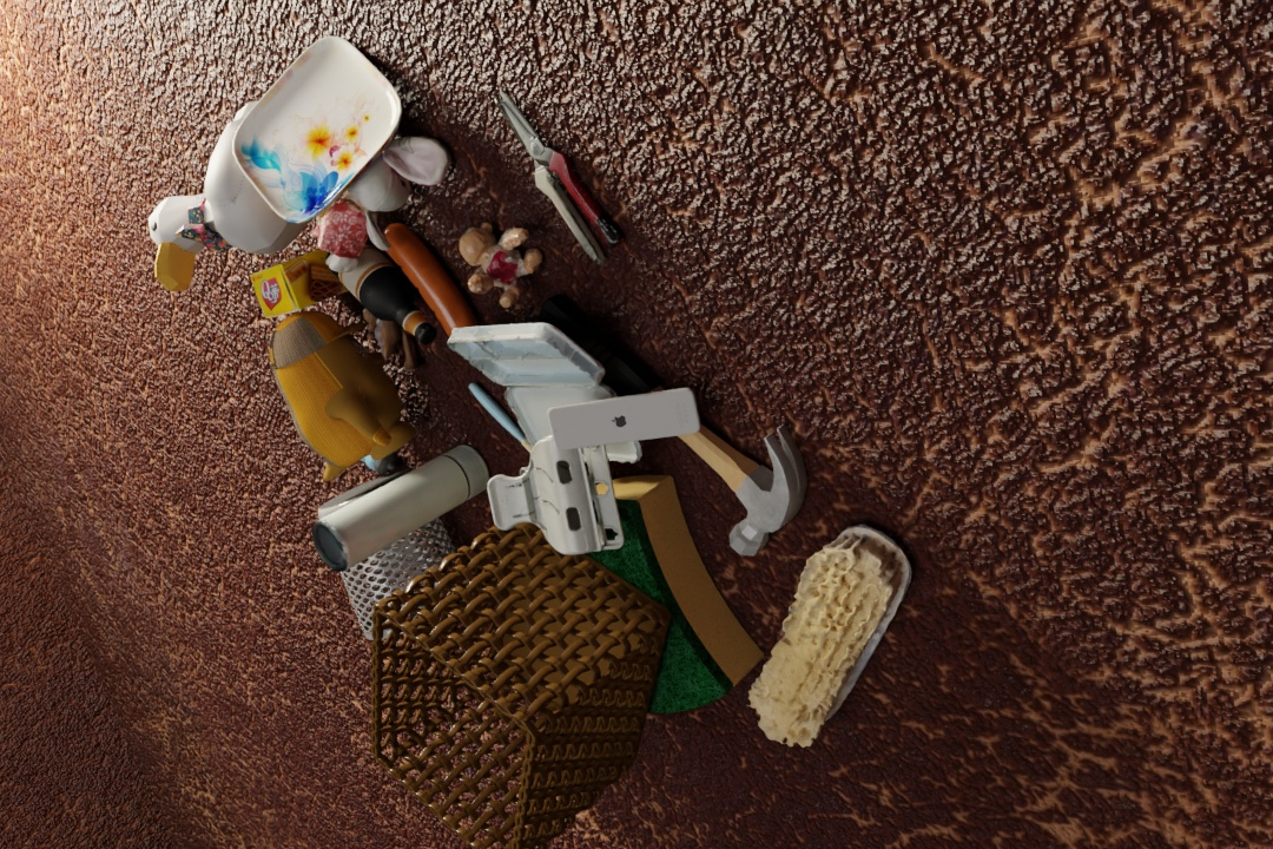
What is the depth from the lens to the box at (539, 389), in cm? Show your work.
Opposite edges: (453, 330), (639, 458)
True size across the line of sight ≈ 23.8 cm
Size in pixels = √((639 − 453)² + (458 − 330)²) = 226 px
Focal length ≈ 1080 px
Depth = focal length × true size / size in pixels = 1080 × 23.8 / 226 = 113.7 cm
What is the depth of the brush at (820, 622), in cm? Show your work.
Opposite edges: (878, 531), (773, 741)
True size across the line of sight ≈ 22.5 cm
Size in pixels = √((878 − 773)² + (741 − 531)²) = 235 px
Depth = focal length × true size / size in pixels = 1080 × 22.5 / 235 = 103.4 cm
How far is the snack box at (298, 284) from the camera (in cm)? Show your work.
Opposite edges: (258, 303), (336, 273)
True size across the line of sight ≈ 10.5 cm
Size in pixels = √((336 − 258)² + (303 − 273)²) = 84 px
Depth = focal length × true size / size in pixels = 1080 × 10.5 / 84 = 135.0 cm
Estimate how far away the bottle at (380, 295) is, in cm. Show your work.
Opposite edges: (354, 260), (435, 338)
True size across the line of sight ≈ 13.2 cm
Size in pixels = √((435 − 354)² + (338 − 260)²) = 112 px
Depth = focal length × true size / size in pixels = 1080 × 13.2 / 112 = 127.3 cm
